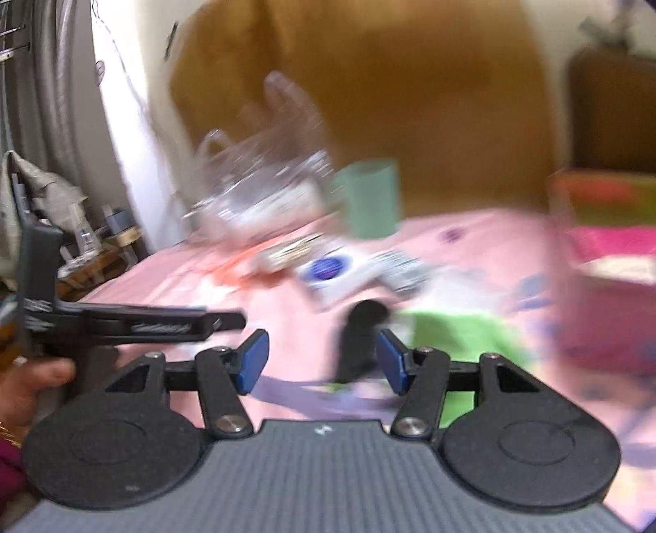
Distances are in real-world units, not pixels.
the spot at (189,26) to the spot at (313,62) dist = 36.1cm
the spot at (269,87) to the matt green cup located at (369,200) dist = 29.7cm
the spot at (392,238) to the spot at (499,293) dist = 19.2cm
the spot at (120,191) to the spot at (210,374) dist = 87.4cm
more distant of the matt green cup located at (369,200) / the spot at (120,191) = The spot at (120,191)
closer to camera (the spot at (210,374) vs the spot at (269,87)) = The spot at (210,374)
